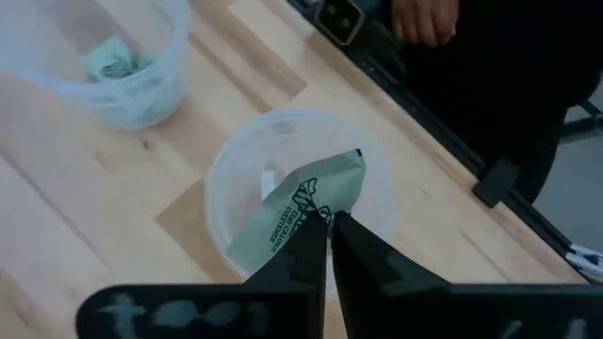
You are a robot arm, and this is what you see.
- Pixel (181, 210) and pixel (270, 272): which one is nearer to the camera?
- pixel (270, 272)
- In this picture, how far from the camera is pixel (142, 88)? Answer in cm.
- about 17.9 centimeters
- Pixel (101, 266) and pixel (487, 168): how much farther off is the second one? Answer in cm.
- about 9.1 centimeters
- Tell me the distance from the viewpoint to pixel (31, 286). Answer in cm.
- about 20.3 centimeters
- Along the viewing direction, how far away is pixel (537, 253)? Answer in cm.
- about 28.9 centimeters
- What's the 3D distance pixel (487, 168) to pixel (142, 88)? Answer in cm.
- about 31.1 centimeters
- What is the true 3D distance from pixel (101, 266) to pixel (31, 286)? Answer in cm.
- about 4.2 centimeters
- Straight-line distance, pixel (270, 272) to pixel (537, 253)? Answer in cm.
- about 32.8 centimeters
